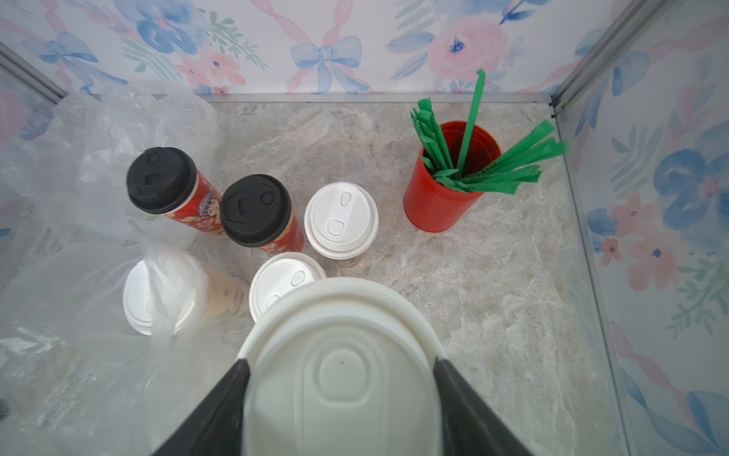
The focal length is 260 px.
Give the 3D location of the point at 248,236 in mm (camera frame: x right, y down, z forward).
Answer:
(-120, 9, 306)

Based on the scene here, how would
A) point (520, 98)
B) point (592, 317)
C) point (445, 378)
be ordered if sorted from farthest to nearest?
1. point (520, 98)
2. point (592, 317)
3. point (445, 378)

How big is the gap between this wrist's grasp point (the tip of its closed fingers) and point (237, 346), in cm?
41.1

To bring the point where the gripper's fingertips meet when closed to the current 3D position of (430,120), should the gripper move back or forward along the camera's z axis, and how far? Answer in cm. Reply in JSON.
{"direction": "forward", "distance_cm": 19.2}

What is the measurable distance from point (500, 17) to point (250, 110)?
0.515 meters

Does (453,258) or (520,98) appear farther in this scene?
(520,98)

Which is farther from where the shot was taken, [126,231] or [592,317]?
[126,231]

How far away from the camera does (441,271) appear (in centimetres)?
44.9

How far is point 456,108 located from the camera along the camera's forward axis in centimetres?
54.0

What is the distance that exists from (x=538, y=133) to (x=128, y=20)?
0.703 m

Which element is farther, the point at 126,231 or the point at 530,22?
the point at 126,231

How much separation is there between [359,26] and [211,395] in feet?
1.808

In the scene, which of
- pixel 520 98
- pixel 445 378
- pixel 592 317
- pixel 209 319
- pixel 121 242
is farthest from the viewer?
pixel 520 98

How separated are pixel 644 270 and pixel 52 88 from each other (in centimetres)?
126.1

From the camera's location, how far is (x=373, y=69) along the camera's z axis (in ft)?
1.760

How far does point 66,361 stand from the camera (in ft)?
1.442

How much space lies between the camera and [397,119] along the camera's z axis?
21.78 inches

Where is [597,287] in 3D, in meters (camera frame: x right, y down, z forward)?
(0.447, 0.099, 0.457)

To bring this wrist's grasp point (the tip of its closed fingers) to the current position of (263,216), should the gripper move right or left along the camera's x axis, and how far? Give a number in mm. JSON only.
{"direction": "left", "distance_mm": 103}

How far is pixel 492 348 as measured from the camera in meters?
0.410

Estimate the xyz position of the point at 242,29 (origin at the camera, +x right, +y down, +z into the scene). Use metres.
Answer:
(-0.199, -0.349, 0.479)

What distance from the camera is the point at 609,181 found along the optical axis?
0.452m

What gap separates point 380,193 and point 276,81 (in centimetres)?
34.1

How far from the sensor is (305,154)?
54.3 centimetres

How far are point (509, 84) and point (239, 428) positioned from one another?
695 mm

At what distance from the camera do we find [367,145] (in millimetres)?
539

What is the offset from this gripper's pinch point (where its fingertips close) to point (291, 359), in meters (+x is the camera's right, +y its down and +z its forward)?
(-0.020, -0.009, -0.009)
